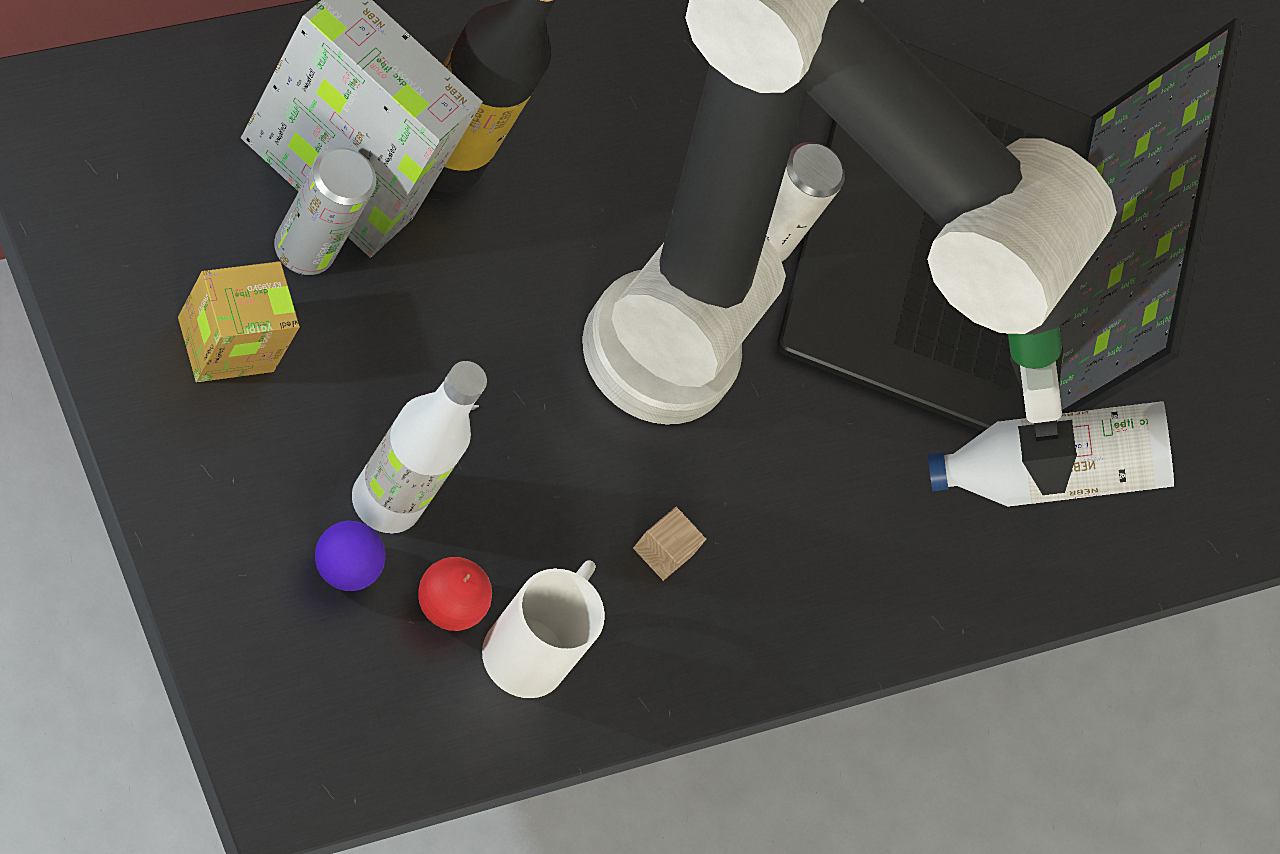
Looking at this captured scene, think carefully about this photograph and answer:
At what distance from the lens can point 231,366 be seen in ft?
11.601

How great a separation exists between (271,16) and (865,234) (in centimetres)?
55.2

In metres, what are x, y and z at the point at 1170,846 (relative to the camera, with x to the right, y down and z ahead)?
(0.544, 0.430, 4.450)

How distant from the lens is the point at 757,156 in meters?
3.381

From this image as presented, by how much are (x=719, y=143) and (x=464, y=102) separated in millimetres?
238

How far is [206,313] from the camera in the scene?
3498mm

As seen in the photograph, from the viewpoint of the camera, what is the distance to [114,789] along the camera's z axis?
161.40 inches

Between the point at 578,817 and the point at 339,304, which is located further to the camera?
the point at 578,817

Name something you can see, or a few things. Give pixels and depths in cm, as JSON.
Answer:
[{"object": "box", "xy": [362, 110], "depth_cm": 351.6}, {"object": "block", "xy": [669, 543], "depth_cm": 358.3}]

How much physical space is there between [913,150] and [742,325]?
0.370 meters

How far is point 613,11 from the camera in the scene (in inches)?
151.12

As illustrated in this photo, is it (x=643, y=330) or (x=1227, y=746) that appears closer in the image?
(x=643, y=330)

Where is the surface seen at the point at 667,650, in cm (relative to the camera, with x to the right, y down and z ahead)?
(2.3, 18.4, 358.2)

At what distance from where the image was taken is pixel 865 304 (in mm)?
3778

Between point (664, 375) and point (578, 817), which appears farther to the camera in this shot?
point (578, 817)

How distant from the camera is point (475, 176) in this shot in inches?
145.37

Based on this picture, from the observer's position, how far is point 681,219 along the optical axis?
3.487 m

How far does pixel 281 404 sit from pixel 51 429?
732 millimetres
